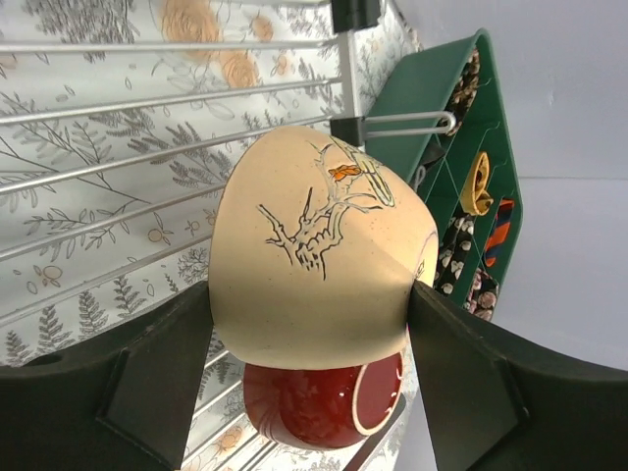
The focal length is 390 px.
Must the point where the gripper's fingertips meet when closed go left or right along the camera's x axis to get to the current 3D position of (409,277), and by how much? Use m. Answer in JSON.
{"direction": "right", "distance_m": 0.034}

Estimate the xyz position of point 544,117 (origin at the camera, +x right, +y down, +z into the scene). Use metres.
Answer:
(0.303, -0.162, 0.504)

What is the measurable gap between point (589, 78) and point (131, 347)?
0.53 metres

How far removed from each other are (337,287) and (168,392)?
0.192 ft

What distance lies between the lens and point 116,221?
211 millimetres

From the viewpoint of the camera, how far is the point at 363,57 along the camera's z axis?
360 millimetres

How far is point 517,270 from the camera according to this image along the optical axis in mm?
588

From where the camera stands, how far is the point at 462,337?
0.296ft

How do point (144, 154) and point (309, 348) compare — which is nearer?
point (309, 348)

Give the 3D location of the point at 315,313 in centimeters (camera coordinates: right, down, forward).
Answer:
(0.0, 2.4, 12.8)

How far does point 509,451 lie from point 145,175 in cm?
21.5

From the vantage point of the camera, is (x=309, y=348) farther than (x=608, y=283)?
No

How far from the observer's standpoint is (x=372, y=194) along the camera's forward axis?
0.457ft

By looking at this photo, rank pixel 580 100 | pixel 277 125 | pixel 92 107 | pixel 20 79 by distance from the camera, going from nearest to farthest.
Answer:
1. pixel 20 79
2. pixel 92 107
3. pixel 277 125
4. pixel 580 100

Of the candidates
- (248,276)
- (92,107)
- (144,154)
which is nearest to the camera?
(248,276)

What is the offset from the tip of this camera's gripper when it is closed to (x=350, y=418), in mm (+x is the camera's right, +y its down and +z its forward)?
(22, 84, 72)

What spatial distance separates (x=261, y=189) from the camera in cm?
13.2

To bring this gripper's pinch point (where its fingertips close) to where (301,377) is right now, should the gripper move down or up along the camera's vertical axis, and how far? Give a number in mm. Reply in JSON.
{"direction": "down", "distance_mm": 59}

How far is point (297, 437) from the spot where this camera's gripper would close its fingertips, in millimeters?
130

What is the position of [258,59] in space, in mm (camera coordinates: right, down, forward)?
(-39, -127, 270)

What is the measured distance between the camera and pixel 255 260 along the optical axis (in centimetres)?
12.7

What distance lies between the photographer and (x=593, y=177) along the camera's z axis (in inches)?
22.64

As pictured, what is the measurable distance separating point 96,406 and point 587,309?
0.61 meters

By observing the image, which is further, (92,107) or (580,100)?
(580,100)

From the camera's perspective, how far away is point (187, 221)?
0.25 m

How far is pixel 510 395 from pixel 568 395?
0.02 meters

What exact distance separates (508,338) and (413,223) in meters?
0.06
